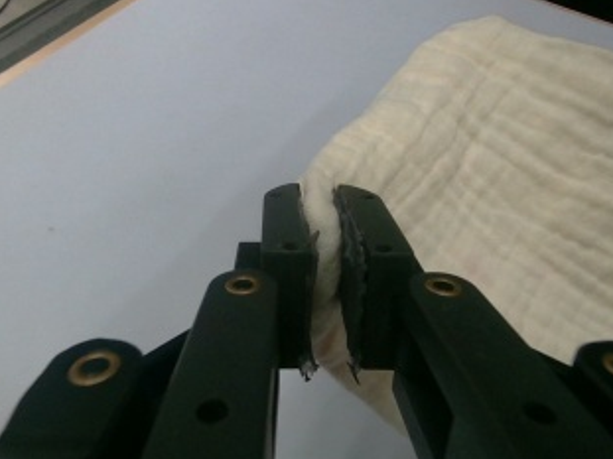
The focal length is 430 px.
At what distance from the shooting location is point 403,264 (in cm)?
8.3

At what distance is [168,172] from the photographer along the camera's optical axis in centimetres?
25.3

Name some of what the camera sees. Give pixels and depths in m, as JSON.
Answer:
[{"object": "cloth", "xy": [562, 182], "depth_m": 0.187}]

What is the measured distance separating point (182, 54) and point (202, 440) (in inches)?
12.20

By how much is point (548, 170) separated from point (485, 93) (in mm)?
43

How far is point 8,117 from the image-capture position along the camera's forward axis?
0.908ft

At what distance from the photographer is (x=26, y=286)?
0.706 feet

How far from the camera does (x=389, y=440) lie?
0.181m

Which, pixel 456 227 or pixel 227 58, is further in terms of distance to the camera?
pixel 227 58

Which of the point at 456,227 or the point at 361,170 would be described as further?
the point at 456,227

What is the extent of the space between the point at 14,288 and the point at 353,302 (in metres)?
0.205

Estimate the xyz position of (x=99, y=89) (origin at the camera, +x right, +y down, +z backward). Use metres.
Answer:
(-0.143, -0.097, -0.290)

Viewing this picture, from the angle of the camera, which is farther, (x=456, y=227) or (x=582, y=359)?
(x=456, y=227)

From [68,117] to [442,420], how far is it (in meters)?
0.295

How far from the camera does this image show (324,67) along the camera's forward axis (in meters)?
0.297

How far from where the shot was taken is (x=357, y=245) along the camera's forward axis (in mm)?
90

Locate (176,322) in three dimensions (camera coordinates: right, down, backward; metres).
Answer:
(-0.064, 0.045, -0.206)

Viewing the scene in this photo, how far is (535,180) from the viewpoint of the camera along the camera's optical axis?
0.190 metres
